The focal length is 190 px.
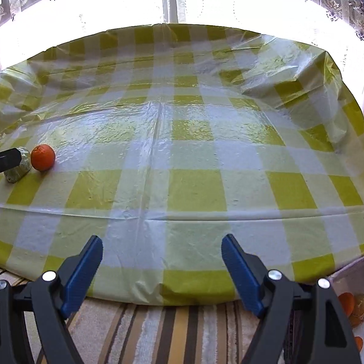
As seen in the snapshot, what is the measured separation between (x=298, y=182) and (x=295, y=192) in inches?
0.74

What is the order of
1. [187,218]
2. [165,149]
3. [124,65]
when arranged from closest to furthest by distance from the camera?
[187,218], [165,149], [124,65]

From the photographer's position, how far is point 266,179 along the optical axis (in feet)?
0.661

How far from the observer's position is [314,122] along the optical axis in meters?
0.271

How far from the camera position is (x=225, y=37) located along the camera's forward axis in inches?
17.47

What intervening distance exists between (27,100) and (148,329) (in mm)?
622

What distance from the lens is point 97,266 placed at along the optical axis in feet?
0.298

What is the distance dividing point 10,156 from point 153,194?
151mm

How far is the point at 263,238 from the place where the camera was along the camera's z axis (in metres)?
0.153

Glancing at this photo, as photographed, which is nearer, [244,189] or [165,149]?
[244,189]

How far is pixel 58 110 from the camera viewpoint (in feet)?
1.151

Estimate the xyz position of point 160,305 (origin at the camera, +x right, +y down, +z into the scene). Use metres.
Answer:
(-0.015, 0.095, 0.121)

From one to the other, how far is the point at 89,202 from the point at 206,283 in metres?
0.139

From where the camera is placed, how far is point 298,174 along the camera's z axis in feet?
0.685

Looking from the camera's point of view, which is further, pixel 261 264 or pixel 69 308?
pixel 261 264

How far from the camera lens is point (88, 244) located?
9.3 cm

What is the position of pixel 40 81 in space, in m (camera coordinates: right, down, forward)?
(-0.444, -0.337, 0.408)

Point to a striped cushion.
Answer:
[148,332]
